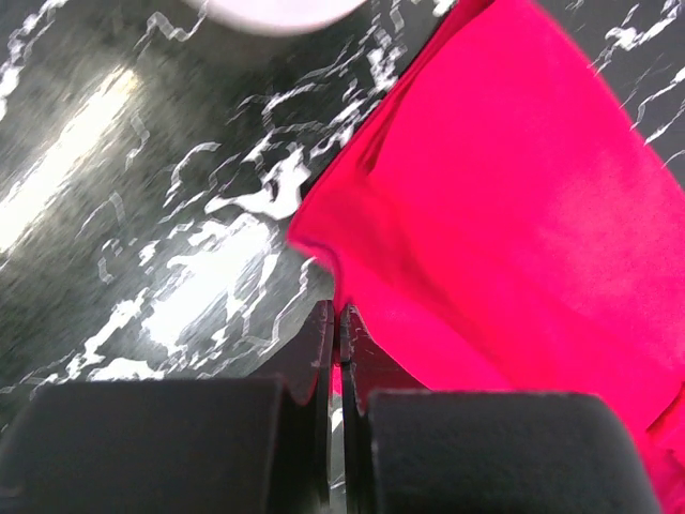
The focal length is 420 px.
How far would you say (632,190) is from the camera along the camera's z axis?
0.288 m

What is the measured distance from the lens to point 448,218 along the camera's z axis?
26.0cm

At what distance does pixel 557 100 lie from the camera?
0.250 metres

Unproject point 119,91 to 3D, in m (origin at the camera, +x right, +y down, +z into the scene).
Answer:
(-0.105, -0.079, 0.193)

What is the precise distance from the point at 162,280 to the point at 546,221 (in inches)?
9.61

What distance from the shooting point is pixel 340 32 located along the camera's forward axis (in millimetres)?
210

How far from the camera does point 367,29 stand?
213 millimetres

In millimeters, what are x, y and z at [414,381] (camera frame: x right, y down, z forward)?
(14, 23, 81)

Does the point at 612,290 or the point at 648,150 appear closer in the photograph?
the point at 648,150

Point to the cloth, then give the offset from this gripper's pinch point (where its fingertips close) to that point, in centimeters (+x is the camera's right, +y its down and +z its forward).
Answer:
(514,203), offset (11.2, -5.6, 11.9)

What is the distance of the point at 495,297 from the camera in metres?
0.288

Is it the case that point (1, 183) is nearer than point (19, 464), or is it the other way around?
point (19, 464)

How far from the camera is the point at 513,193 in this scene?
0.265 metres

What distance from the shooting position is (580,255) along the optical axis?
0.973 ft

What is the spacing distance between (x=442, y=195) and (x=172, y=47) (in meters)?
0.163

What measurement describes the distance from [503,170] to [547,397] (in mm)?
248

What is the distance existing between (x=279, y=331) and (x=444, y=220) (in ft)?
0.407

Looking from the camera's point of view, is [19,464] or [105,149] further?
[105,149]
